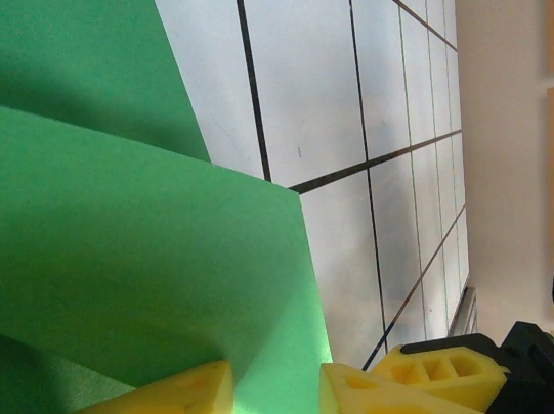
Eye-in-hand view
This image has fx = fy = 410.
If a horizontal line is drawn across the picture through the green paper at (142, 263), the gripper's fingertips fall below it.
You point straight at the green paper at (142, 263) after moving 0.9 inches to the left and 1.4 inches up.
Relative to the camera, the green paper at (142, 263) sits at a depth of 2.9 inches.
